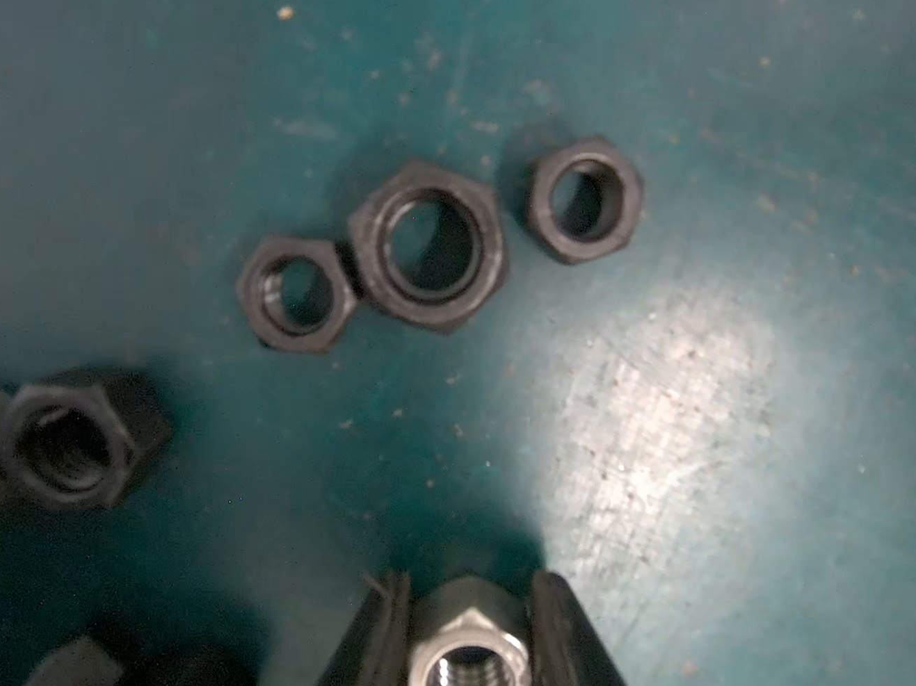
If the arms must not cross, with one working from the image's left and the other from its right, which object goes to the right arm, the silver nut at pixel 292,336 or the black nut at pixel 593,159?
the black nut
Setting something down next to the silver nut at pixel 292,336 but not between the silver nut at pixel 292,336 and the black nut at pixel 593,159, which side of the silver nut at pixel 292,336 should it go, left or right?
left
